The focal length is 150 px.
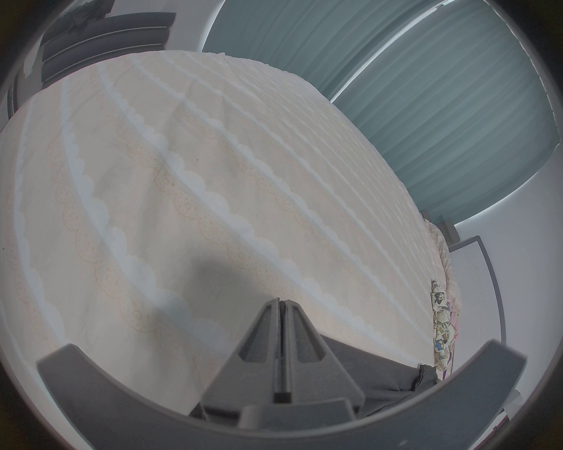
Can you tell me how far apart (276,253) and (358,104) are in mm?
1438

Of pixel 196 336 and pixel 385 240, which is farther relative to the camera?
pixel 385 240

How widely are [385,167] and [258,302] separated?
94.7 cm

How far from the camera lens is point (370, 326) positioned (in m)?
0.161

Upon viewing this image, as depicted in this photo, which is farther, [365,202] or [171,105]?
[365,202]

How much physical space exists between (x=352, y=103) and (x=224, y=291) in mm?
1488

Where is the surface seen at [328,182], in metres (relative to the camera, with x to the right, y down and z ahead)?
(0.081, -0.072, 0.245)

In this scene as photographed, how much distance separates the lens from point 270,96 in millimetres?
301

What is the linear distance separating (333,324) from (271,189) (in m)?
0.159

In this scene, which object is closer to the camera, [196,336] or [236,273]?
[196,336]

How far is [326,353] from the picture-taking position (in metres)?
0.048

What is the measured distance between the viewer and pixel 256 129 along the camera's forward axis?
0.202 m

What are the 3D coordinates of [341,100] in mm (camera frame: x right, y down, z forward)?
(498, -1025, 982)

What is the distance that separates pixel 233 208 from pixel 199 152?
7.1cm

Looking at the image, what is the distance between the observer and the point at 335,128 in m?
0.458

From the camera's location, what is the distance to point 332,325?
0.438 ft

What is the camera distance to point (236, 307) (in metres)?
0.099

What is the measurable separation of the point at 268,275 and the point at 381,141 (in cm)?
148.5

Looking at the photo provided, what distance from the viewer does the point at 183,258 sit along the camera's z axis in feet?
0.306

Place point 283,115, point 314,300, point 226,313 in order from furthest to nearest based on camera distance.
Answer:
point 283,115
point 314,300
point 226,313

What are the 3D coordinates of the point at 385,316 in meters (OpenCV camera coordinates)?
(0.164, 0.143, 0.187)

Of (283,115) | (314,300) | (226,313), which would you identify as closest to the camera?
(226,313)

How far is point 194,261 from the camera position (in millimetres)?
97
